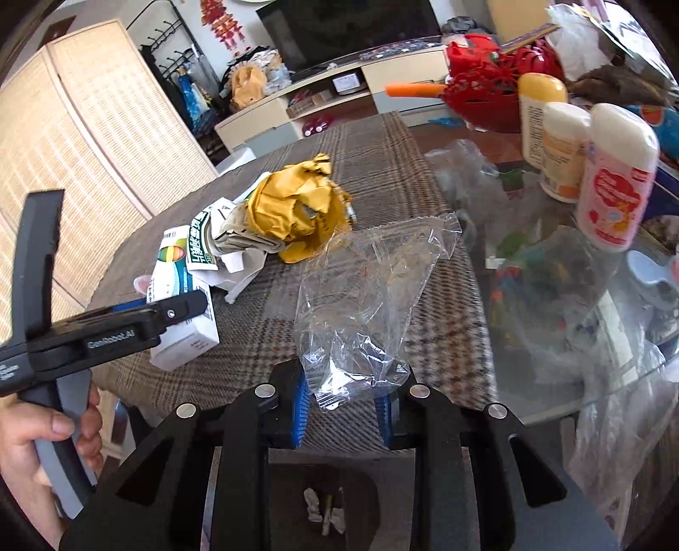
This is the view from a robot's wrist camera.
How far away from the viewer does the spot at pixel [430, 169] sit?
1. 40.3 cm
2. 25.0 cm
2
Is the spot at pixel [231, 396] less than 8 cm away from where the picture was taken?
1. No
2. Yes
1
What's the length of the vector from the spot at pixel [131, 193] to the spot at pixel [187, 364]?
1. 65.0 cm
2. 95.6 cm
2
